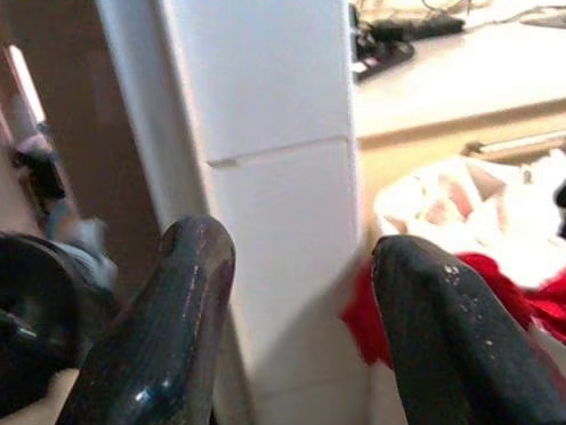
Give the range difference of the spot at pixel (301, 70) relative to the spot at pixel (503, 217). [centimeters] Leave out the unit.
-18.6
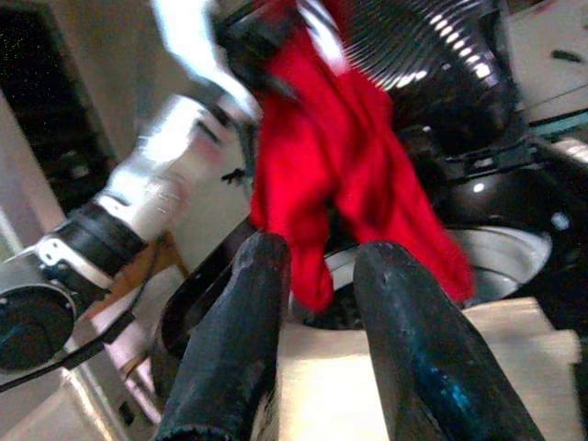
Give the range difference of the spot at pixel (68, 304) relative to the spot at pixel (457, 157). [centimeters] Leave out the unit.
-32.7
